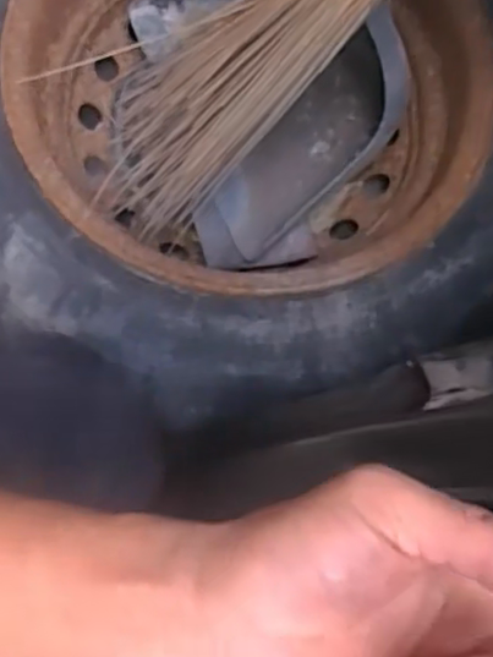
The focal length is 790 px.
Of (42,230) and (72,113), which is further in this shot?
(72,113)

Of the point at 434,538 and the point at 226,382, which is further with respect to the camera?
the point at 226,382

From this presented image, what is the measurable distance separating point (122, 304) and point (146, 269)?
1.35 inches

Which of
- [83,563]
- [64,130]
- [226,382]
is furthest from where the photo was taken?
[64,130]

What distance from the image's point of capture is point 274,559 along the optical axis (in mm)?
269

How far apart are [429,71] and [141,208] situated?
0.975 ft

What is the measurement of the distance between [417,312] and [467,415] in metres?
0.25

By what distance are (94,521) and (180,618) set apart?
0.05m

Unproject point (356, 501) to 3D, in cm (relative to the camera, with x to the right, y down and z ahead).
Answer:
(3.5, 5.5, 27.1)

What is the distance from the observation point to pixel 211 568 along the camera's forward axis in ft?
0.91

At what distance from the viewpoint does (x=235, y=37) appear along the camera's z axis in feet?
1.88

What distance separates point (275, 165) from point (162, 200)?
5.25 inches

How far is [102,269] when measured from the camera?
1.889 ft

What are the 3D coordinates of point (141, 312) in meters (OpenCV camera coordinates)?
(-0.076, -0.012, 0.566)

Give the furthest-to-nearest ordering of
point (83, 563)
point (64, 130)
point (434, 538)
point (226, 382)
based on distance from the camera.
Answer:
point (64, 130) > point (226, 382) > point (83, 563) > point (434, 538)

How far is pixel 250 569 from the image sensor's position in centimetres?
27.1

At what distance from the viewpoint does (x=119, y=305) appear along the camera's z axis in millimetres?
568

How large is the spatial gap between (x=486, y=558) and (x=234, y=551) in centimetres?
8.0

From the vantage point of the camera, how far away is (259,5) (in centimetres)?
55.0

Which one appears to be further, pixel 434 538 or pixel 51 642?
pixel 51 642

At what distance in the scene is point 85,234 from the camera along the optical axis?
23.15 inches

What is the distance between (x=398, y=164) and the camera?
0.76 meters

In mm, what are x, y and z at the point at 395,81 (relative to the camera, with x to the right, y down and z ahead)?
(121, -201, 638)
